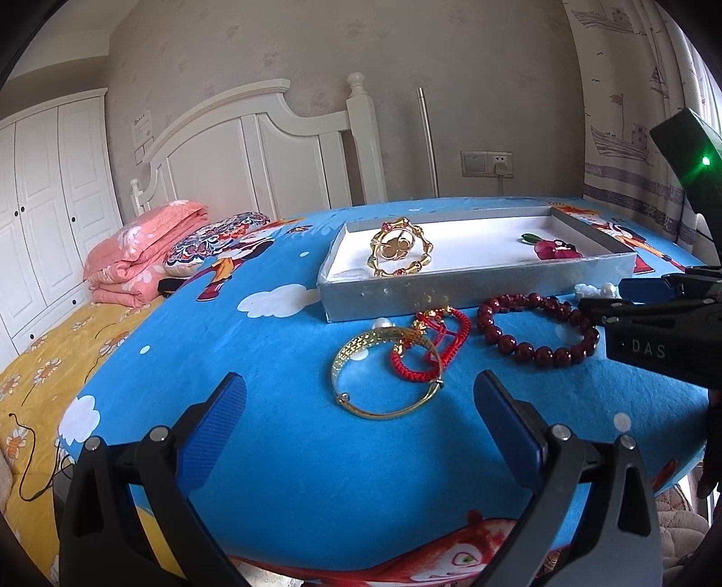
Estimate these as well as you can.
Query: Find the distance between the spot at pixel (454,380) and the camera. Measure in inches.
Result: Depth: 5.5 in.
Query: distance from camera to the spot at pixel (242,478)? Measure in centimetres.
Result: 10.3 cm, roughly.
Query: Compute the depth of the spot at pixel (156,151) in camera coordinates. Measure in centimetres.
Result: It's roughly 104.7 cm from the lens.
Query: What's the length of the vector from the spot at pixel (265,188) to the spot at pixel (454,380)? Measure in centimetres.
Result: Straight line: 107.5 cm.
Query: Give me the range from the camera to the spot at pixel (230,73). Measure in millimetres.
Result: Close to 820 mm.
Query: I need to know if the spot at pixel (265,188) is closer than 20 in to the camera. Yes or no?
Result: No
